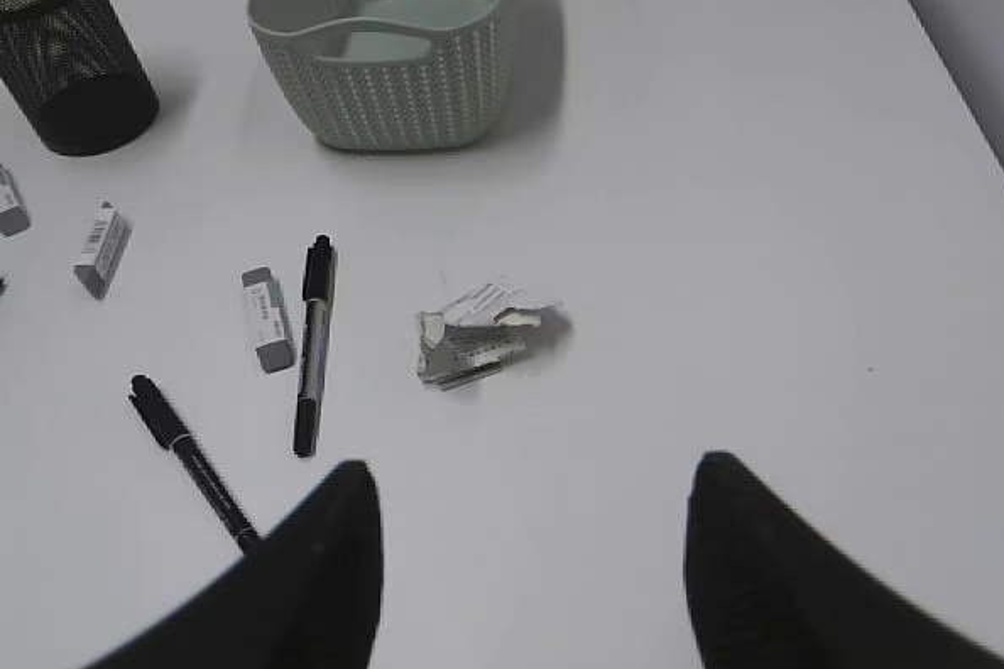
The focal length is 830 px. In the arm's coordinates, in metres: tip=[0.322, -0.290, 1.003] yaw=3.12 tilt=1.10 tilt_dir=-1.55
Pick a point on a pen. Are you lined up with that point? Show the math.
Pen: at (321, 252)
Going straight down, the gripper lands: below the image
Error right in the image ≈ -0.130 m
Error up in the image ≈ 0.271 m
Image right, in the arm's axes = (cos(yaw), sin(yaw)) = (cos(3.12), sin(3.12)) = (-1.000, 0.022)
Image up, in the arm's axes = (-sin(yaw), cos(yaw)) = (-0.022, -1.000)
Move = error right × image right + error up × image up = -0.130 × (-1.000, 0.022) + 0.271 × (-0.022, -1.000) = (0.124, -0.274) m
Target = tip + move = (0.322, -0.290) + (0.124, -0.274) = (0.446, -0.564) m
Distance to move = √(0.124² + (-0.274)²) = 0.301 m
Lined up (within 0.02 m)? 0.301 ≥ 0.02, so no
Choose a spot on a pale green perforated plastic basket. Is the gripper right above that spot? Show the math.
Pale green perforated plastic basket: at (389, 61)
Going straight down, the gripper lands: below the image
Error right in the image ≈ -0.086 m
Error up in the image ≈ 0.347 m
Image right, in the arm's axes = (cos(yaw), sin(yaw)) = (cos(3.12), sin(3.12)) = (-1.000, 0.022)
Image up, in the arm's axes = (-sin(yaw), cos(yaw)) = (-0.022, -1.000)
Move = error right × image right + error up × image up = -0.086 × (-1.000, 0.022) + 0.347 × (-0.022, -1.000) = (0.078, -0.349) m
Target = tip + move = (0.322, -0.290) + (0.078, -0.349) = (0.400, -0.639) m
Distance to move = √(0.078² + (-0.349)²) = 0.358 m
Lined up (within 0.02 m)? 0.358 ≥ 0.02, so no
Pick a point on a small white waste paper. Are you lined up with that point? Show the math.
Small white waste paper: at (467, 340)
Going straight down, the gripper lands: below the image
Error right in the image ≈ -0.046 m
Error up in the image ≈ 0.200 m
Image right, in the arm's axes = (cos(yaw), sin(yaw)) = (cos(3.12), sin(3.12)) = (-1.000, 0.022)
Image up, in the arm's axes = (-sin(yaw), cos(yaw)) = (-0.022, -1.000)
Move = error right × image right + error up × image up = -0.046 × (-1.000, 0.022) + 0.200 × (-0.022, -1.000) = (0.042, -0.201) m
Target = tip + move = (0.322, -0.290) + (0.042, -0.201) = (0.364, -0.491) m
Distance to move = √(0.042² + (-0.201)²) = 0.205 m
Lined up (within 0.02 m)? 0.205 ≥ 0.02, so no
